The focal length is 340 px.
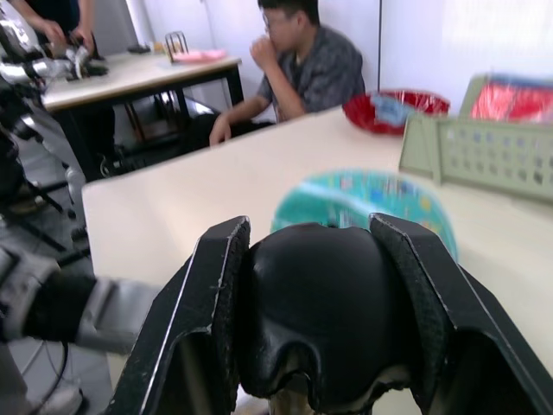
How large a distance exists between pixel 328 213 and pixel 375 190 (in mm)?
47

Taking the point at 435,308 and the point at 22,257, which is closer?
the point at 435,308

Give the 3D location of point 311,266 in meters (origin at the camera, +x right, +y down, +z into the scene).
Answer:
(0.008, 0.013, 0.073)

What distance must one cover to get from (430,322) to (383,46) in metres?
1.05

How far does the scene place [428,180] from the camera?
0.57 metres

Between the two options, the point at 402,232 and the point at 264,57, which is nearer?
the point at 402,232

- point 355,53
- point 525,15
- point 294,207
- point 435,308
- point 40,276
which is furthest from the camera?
point 355,53

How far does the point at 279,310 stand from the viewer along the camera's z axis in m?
0.07

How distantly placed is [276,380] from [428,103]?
84.1cm

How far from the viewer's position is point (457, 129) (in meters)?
0.50

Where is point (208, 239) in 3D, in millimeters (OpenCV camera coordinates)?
(-15, 8, 78)

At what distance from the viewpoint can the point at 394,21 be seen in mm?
902

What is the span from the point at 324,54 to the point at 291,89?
16.0cm

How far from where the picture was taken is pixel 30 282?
0.915ft

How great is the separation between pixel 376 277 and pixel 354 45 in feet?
4.01

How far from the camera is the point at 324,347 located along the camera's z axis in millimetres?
62

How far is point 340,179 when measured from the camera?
0.31 meters

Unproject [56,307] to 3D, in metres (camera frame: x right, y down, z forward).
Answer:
(-0.183, 0.084, 0.283)

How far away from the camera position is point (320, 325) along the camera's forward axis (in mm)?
65

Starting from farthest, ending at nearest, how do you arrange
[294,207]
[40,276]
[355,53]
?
[355,53] → [294,207] → [40,276]

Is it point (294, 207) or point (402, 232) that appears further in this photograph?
point (294, 207)

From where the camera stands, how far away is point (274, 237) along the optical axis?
3.35 inches

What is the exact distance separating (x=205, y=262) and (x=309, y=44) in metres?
1.30
